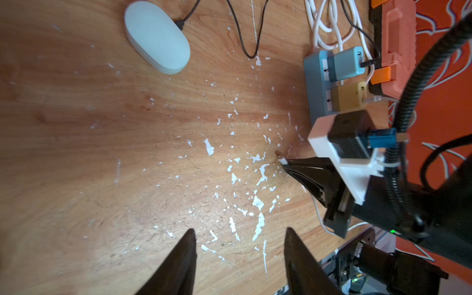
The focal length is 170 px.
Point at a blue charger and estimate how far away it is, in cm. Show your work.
Position in the image: (346, 65)
Opposite edges: (342, 51), (350, 77)
Apparent size = sqrt((350 - 342)**2 + (77 - 51)**2) = 27 px
Actual size ~ 4.1 cm
Distance = focal length * actual size / apparent size = 170 * 4.1 / 27 = 25.8 cm
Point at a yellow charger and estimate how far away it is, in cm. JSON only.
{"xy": [348, 100], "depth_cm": 27.4}
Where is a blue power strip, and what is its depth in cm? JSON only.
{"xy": [315, 84], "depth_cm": 29.2}
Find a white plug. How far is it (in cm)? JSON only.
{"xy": [280, 160], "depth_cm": 26.7}
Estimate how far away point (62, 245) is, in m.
0.137
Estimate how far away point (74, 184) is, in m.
0.140
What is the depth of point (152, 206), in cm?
17.3
